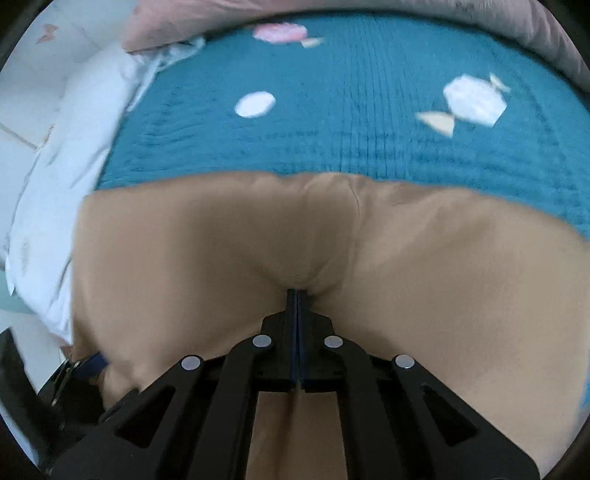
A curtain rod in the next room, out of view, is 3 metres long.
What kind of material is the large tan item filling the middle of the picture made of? Soft fabric
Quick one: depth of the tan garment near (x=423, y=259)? 10.8 cm
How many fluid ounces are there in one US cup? 8 fluid ounces
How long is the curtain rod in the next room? 3 metres
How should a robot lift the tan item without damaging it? Pinch a fold of the cloth gently and lift it slowly so it doesn't stretch or snag.
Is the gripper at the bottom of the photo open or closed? Closed
